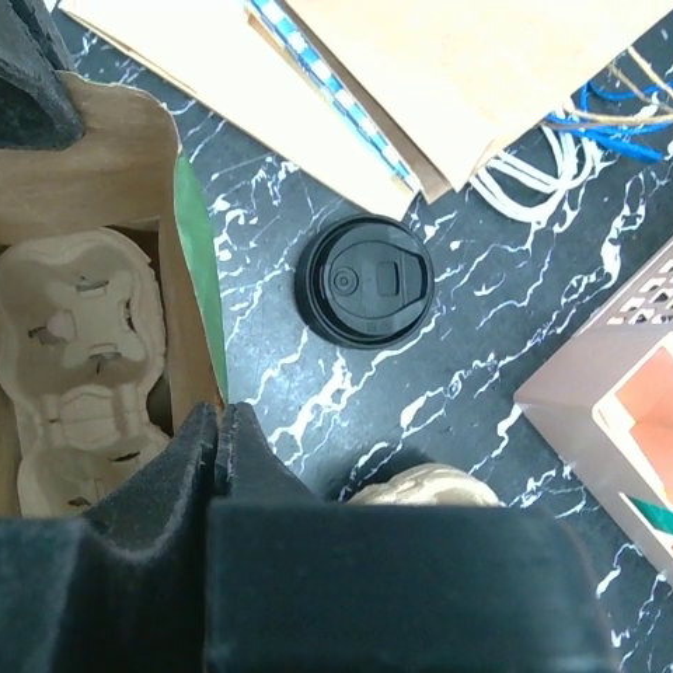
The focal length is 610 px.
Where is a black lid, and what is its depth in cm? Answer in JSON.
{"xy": [363, 267], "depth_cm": 38.4}
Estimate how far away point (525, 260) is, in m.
0.44
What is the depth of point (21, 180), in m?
0.20
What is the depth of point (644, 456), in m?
0.41
